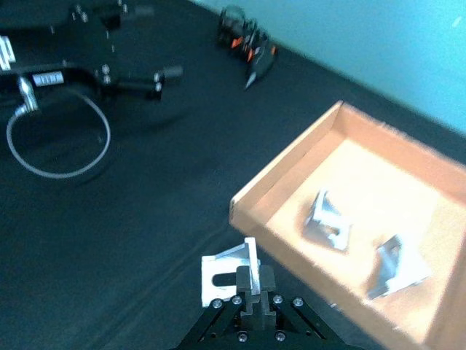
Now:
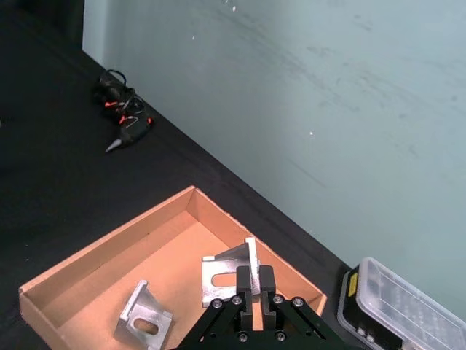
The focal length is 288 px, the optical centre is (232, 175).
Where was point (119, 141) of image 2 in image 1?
[254, 75]
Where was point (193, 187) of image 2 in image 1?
[340, 103]
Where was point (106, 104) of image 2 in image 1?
[233, 44]
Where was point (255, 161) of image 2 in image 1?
[378, 75]
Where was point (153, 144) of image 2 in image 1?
[282, 74]
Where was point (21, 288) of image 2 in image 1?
[233, 199]
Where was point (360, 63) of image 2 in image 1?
out of view
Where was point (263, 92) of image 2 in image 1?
out of view
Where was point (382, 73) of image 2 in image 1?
out of view
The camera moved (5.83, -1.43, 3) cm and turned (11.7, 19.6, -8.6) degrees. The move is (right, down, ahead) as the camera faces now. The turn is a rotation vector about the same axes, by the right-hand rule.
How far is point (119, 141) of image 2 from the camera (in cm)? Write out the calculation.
Same point in image 1: (254, 75)
Lens distortion: small
Without the rotation = (254, 75) rotated by (-11.7, -19.6, 8.6) degrees = (165, 133)
Shift in x = 165 - 119 = 46 px
Pixels from centre = 165 - 232 = -67 px
Depth = (focal length × move right - pixels from centre × move ahead) / shift = (288 × 5.83 - (-67) × 3) / 46 = (1679.04 - (-201)) / 46 = 1880.04 / 46 = 40.9 cm
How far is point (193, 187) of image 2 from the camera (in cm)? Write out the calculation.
Same point in image 1: (340, 103)
Lens distortion: small
Without the rotation = (340, 103) rotated by (-11.7, -19.6, 8.6) degrees = (240, 175)
Shift in x = 240 - 193 = 47 px
Pixels from centre = 240 - 232 = 8 px
Depth = (focal length × move right - pixels from centre × move ahead) / shift = (288 × 5.83 - 8 × 3) / 47 = (1679.04 - 24) / 47 = 1655.04 / 47 = 35.2 cm
